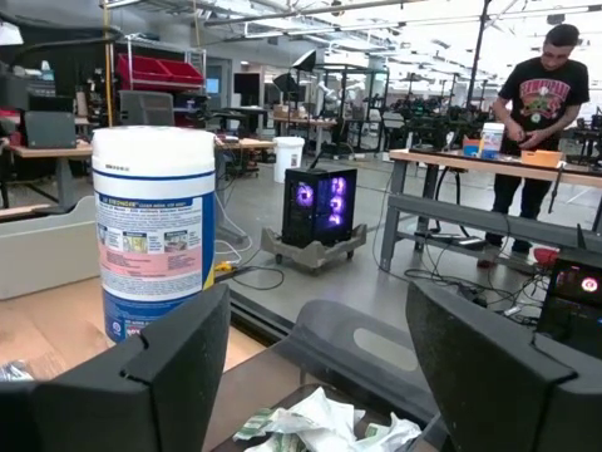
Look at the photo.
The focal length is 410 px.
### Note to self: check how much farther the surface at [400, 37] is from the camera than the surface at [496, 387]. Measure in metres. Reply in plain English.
The difference in camera distance, the surface at [400, 37] minus the surface at [496, 387], is 5.09 metres.

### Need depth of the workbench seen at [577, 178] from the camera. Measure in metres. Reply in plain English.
Looking through the camera, the workbench seen at [577, 178] is about 1.74 metres away.

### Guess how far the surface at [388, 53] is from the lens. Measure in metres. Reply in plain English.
Seen from the camera, the surface at [388, 53] lies at a depth of 5.24 metres.

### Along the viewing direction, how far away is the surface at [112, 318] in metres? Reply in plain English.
The surface at [112, 318] lies at roughly 0.38 metres from the camera.

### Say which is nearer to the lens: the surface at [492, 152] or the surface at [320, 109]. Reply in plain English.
Depth-wise, of the surface at [492, 152] and the surface at [320, 109], the nearer is the surface at [492, 152].

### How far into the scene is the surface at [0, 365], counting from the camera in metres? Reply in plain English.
The camera is separated from the surface at [0, 365] by 0.36 metres.

